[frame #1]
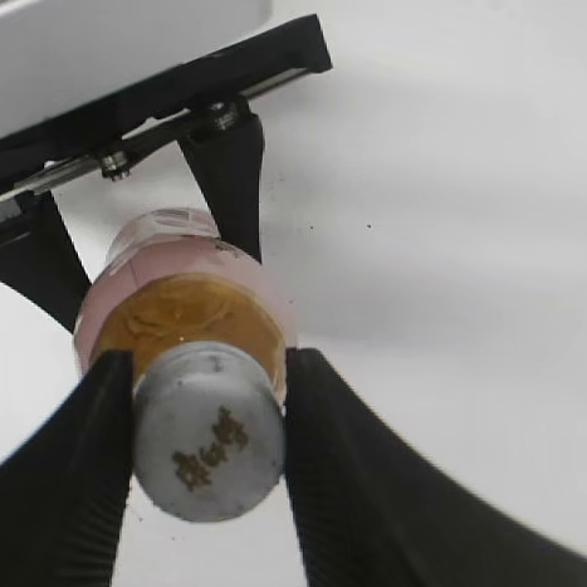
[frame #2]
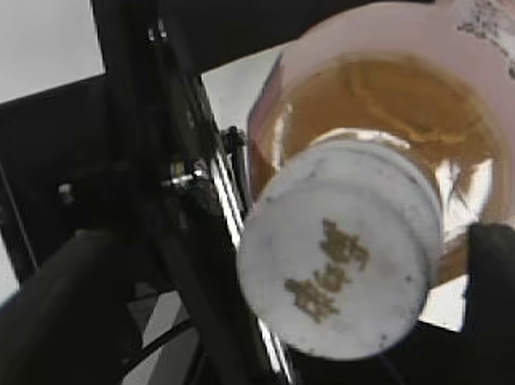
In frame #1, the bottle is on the left.
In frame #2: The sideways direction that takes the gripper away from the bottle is left.
